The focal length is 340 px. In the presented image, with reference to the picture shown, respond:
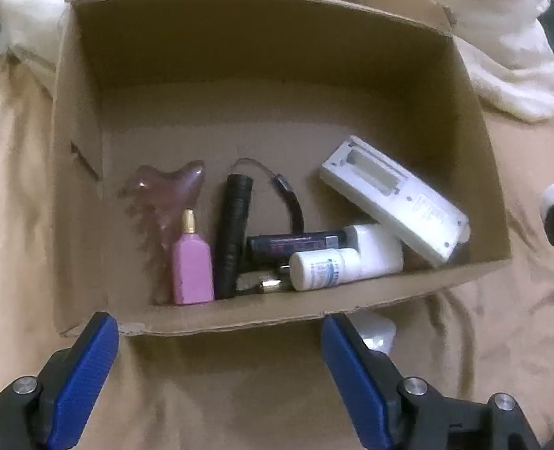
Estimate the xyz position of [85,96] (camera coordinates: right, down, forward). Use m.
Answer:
(-0.120, -0.084, 0.183)

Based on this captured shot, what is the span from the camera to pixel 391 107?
0.313 meters

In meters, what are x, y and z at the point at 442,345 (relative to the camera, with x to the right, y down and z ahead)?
(0.144, 0.099, 0.252)

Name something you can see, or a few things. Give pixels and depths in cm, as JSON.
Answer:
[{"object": "white remote", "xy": [395, 199], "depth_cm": 24.9}, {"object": "pink comb", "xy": [163, 195], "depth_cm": 23.8}, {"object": "open cardboard box", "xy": [268, 27], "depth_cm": 20.6}, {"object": "black flashlight", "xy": [233, 231], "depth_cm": 23.5}, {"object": "dark tube", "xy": [293, 243], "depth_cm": 24.5}, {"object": "pink perfume bottle", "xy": [192, 263], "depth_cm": 21.1}]

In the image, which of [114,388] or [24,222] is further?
[24,222]

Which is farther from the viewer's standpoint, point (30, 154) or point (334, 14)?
point (30, 154)

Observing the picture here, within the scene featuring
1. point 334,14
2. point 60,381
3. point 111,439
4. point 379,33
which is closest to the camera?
point 60,381

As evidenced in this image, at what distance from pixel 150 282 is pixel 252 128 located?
0.143 metres

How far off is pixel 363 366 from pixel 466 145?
0.221 meters

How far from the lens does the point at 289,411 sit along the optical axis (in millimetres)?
209

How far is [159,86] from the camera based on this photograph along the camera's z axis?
0.249 m

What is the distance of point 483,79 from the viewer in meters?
0.377

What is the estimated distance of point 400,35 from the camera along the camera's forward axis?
0.736ft

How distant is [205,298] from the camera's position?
0.698 feet

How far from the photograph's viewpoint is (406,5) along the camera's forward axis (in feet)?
0.883

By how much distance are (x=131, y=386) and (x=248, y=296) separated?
10.2cm

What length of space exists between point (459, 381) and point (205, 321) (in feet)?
0.754

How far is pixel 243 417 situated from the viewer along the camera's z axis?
0.201m
